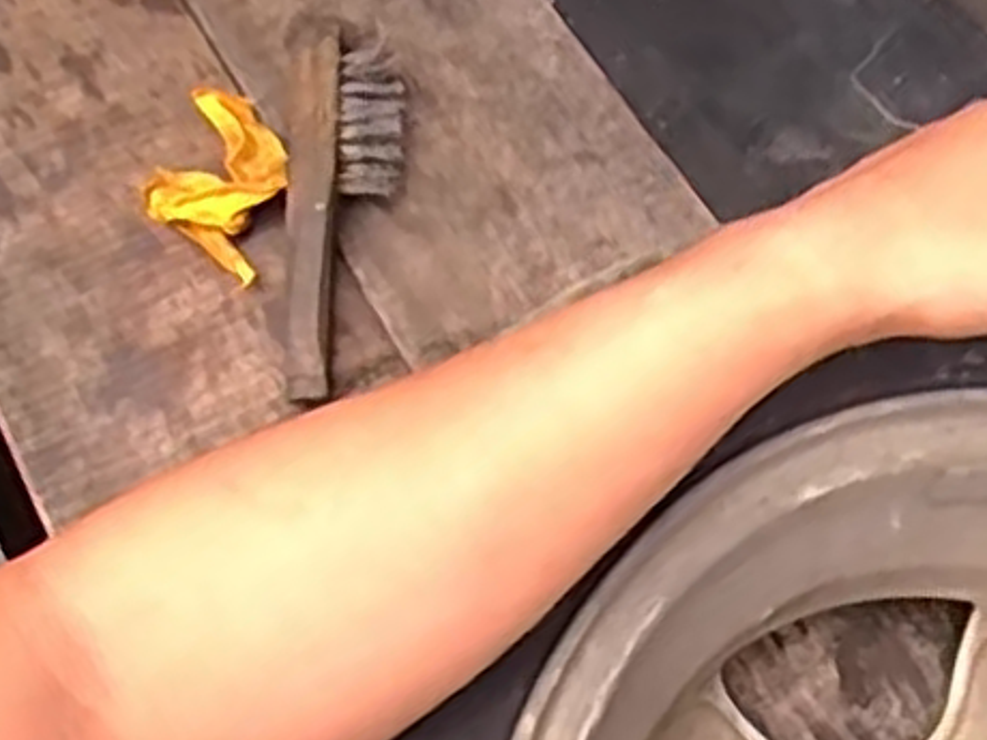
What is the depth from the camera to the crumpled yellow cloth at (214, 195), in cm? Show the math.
Opposite edges: (258, 111), (189, 241)
True size across the view: about 7.1 cm
Apparent size = sqrt((258 - 189)^2 + (241 - 111)^2) = 147 px
Focal length: about 1320 px
Depth = focal length * true size / apparent size = 1320 * 7.1 / 147 = 63.8 cm
